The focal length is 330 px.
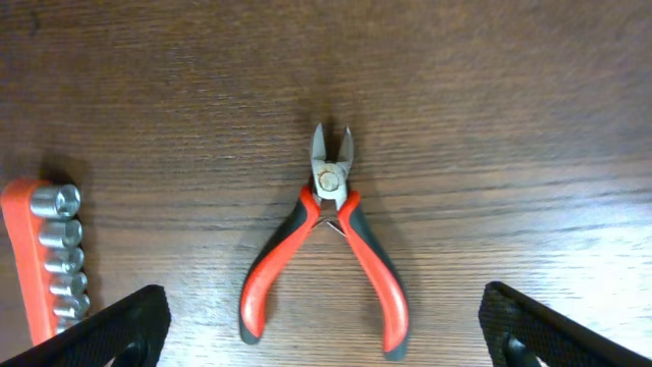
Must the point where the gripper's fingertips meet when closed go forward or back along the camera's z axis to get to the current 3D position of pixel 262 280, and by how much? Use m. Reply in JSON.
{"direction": "forward", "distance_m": 0.048}

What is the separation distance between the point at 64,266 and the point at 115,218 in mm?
30

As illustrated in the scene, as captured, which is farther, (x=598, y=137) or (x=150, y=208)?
(x=150, y=208)

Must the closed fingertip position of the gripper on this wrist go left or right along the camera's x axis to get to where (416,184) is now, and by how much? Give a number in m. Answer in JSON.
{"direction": "right", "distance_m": 0.038}

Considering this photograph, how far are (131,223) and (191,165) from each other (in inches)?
1.77

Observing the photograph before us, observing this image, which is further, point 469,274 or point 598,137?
point 469,274

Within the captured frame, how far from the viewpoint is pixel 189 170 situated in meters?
0.15

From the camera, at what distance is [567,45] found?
118 mm

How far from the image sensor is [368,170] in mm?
139

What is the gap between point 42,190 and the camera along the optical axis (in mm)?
144

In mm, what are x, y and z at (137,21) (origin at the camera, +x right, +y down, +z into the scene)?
(-77, -66, 134)

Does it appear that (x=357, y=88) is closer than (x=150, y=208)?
Yes

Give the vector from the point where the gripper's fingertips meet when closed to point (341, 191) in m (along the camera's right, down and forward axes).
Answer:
(0.007, -0.031, 0.037)

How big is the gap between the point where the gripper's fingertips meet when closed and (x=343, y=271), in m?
0.06

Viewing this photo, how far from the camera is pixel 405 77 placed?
12.7cm

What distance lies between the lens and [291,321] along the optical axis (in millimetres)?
163

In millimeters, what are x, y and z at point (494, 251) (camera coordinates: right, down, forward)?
(72, 29, 142)

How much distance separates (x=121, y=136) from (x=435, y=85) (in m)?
0.14

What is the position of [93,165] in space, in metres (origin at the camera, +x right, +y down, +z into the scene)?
(-0.109, -0.009, 0.153)

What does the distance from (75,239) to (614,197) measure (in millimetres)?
236

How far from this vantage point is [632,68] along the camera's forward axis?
118 millimetres

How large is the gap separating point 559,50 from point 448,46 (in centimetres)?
3.9

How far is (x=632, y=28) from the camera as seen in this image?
0.11 meters

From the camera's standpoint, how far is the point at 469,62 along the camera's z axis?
4.86 inches

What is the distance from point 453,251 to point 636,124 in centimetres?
8.2
